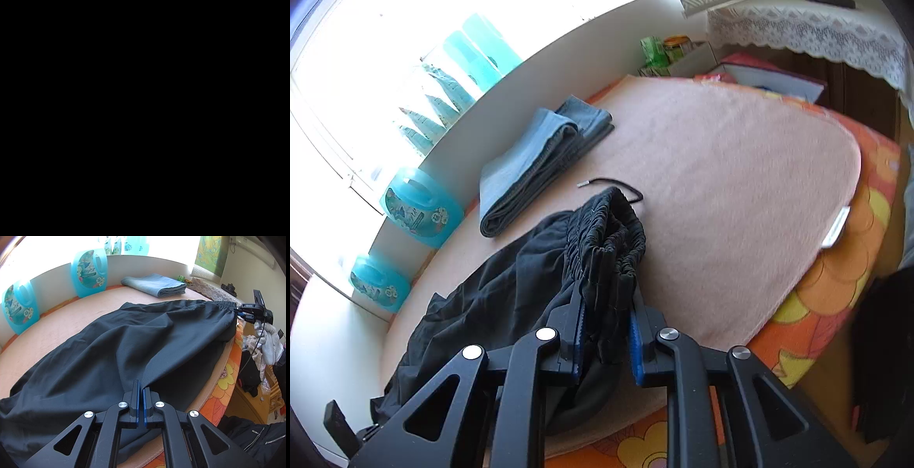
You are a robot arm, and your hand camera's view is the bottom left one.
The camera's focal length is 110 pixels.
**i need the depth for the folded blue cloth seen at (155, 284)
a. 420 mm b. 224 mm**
a

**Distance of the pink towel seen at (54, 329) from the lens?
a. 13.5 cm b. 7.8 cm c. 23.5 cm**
c

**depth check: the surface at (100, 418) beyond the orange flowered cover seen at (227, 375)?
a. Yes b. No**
b

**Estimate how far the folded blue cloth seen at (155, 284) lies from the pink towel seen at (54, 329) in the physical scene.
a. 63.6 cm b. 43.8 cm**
b

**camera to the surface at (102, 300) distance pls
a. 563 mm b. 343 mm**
b

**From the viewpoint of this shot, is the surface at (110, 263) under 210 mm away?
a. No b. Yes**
a

